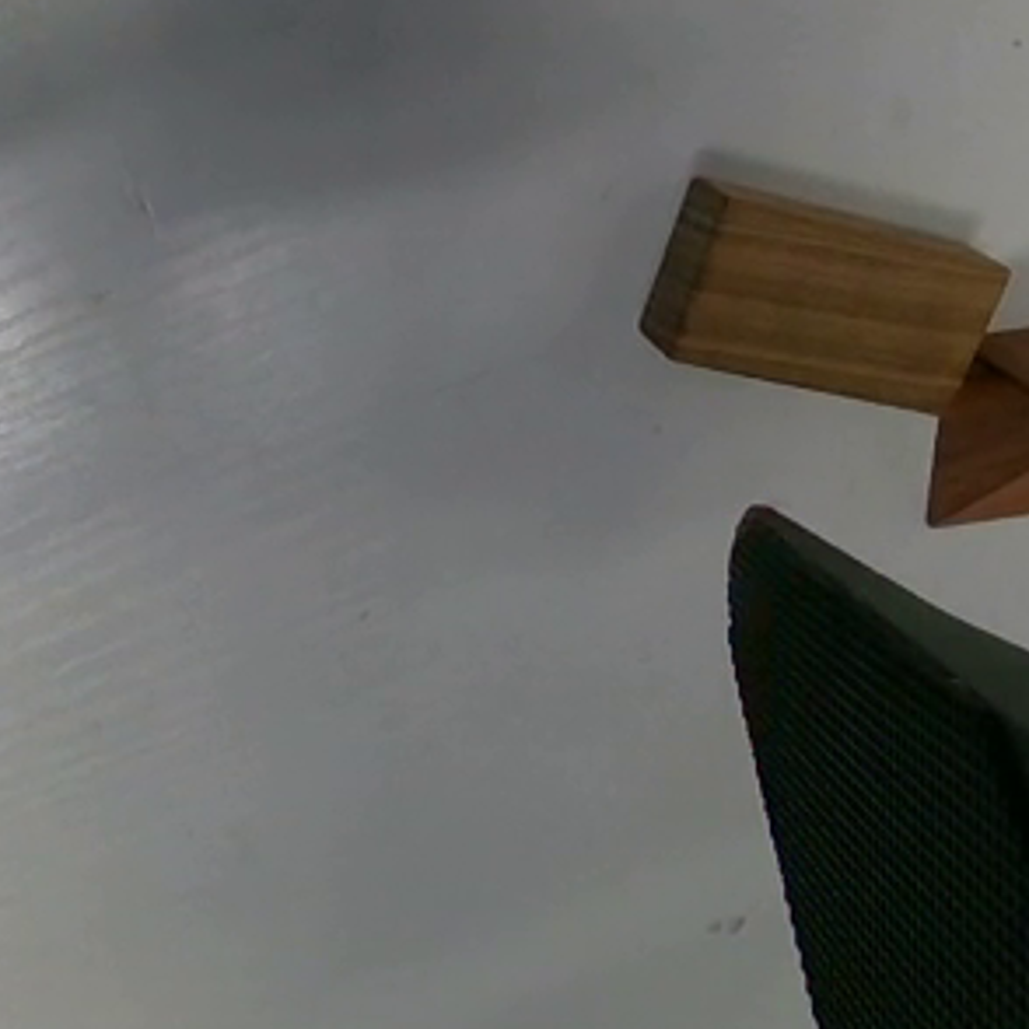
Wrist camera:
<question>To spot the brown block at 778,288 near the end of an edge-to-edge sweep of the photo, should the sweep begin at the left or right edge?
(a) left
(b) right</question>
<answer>a</answer>
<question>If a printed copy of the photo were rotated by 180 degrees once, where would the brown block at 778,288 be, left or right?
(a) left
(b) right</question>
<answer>a</answer>
